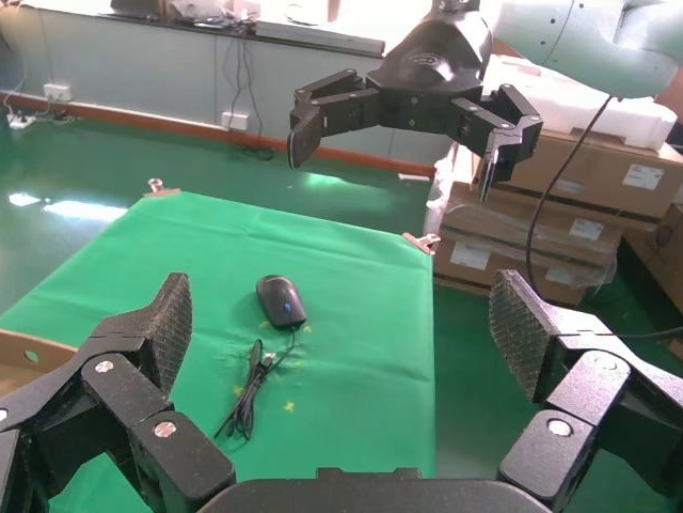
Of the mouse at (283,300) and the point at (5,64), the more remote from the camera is the point at (5,64).
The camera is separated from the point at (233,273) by 77.4 cm.
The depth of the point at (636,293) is 226.2 cm.
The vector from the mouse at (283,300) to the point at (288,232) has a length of 24.6 cm.
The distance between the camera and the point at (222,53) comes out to 311.1 cm.
